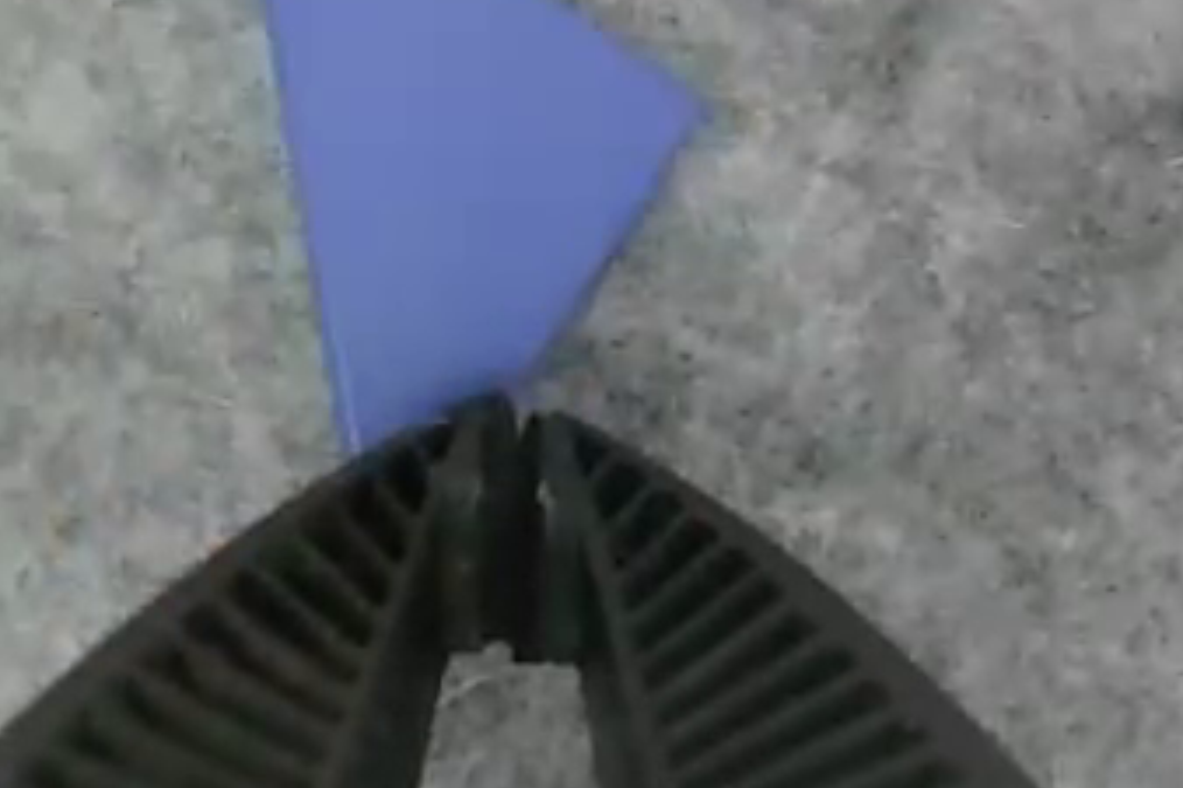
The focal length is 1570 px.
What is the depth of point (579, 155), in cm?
13.3
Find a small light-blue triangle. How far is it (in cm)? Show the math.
Position in the image: (481, 138)
Opposite edges: (285, 118), (643, 52)
Size in the image = √((643 - 285)² + (118 - 52)²) = 364 px
True size ≈ 3.1 cm
Distance from the camera = focal length × true size / size in the image = 1570 × 3.1 / 364 = 13.4 cm
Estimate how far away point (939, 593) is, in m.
0.138
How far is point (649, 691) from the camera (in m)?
0.097
